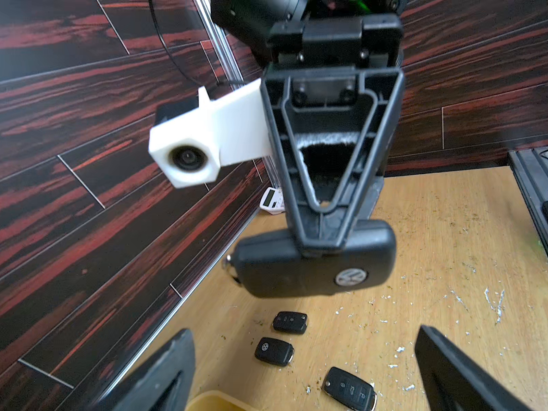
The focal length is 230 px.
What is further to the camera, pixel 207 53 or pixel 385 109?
pixel 207 53

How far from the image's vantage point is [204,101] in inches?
5.49

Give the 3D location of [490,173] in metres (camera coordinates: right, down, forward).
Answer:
(0.514, -0.071, 0.487)

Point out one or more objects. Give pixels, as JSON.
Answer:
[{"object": "car key", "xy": [303, 273]}]

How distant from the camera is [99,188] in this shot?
511 millimetres

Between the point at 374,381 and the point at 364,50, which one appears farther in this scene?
the point at 374,381

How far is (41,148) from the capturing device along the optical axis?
0.450 meters

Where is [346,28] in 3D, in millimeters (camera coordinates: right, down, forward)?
(33, -75, 101)

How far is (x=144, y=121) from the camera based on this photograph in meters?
0.579

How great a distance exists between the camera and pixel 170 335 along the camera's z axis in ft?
1.723

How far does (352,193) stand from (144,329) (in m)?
0.644

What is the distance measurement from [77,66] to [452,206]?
0.802 meters

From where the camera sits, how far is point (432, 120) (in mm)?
559

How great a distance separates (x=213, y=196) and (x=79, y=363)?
432 millimetres

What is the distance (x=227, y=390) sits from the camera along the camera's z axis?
37.9 centimetres

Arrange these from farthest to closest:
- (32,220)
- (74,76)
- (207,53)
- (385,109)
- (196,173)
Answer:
(207,53)
(74,76)
(32,220)
(196,173)
(385,109)

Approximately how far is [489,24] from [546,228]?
0.398 m

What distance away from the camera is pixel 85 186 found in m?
0.494
